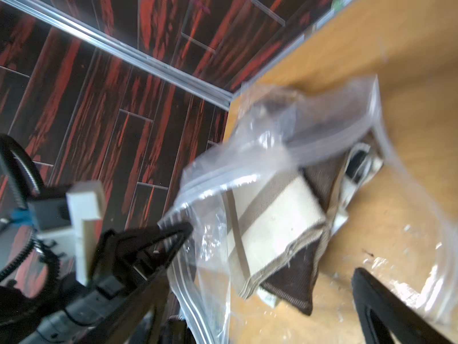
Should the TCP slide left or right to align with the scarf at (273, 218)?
right
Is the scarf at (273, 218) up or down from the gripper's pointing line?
down
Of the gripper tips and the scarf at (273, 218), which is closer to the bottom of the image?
the gripper tips
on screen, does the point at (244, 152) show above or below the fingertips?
above
